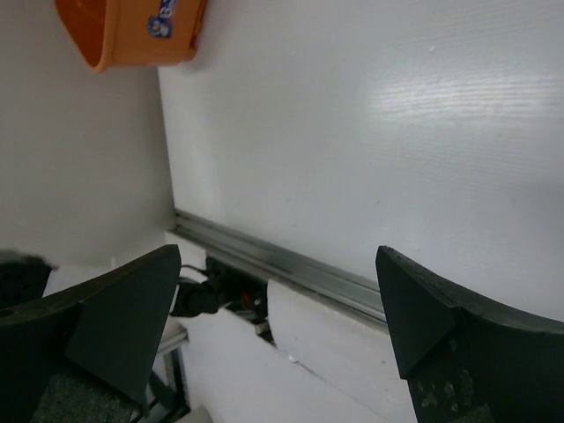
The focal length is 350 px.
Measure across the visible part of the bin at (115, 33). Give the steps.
True span ≈ 22.5 cm
Edges: (70, 36), (196, 36)
Span in pixels = 196 - 70 = 126 px
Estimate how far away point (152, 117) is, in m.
0.80
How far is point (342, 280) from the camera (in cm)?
49.8
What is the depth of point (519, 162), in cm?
30.9
